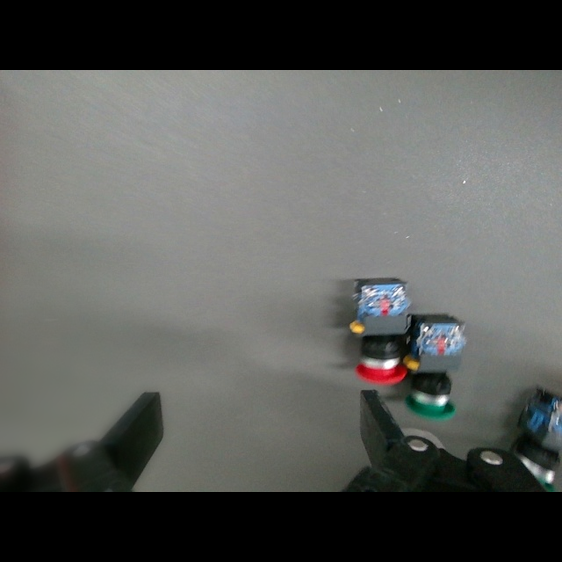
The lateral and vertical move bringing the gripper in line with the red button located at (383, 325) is 8.3 centimetres right and 2.5 centimetres up.
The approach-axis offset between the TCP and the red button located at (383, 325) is 8.7 centimetres.
